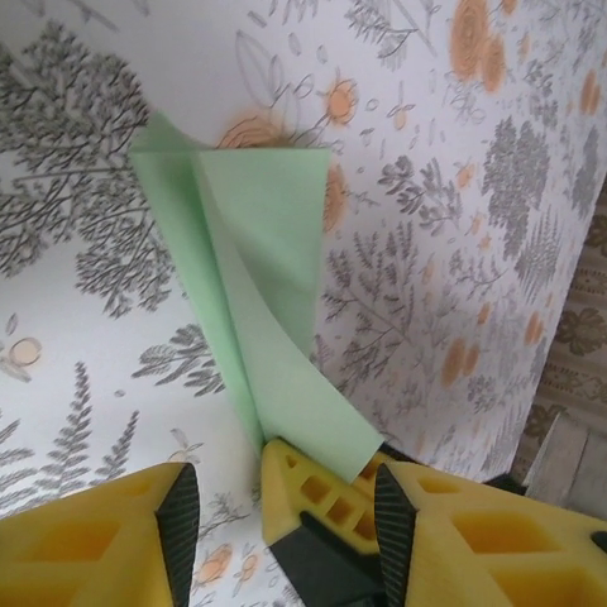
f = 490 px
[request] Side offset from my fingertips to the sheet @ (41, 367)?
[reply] About 6.5 centimeters left.
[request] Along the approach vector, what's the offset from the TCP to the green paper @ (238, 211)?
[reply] Roughly 9.1 centimeters ahead of the tips.
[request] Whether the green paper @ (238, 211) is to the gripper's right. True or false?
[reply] False
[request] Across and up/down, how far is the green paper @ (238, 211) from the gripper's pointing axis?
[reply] Go 1.5 centimeters left and 2.8 centimeters up.
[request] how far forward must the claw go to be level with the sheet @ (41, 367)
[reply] The sheet @ (41, 367) is 4.0 centimeters ahead.
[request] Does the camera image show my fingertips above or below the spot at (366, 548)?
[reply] In the camera image, the fingertips are above the spot at (366, 548).
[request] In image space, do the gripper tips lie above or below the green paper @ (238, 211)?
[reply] In the image, the gripper tips are below the green paper @ (238, 211).
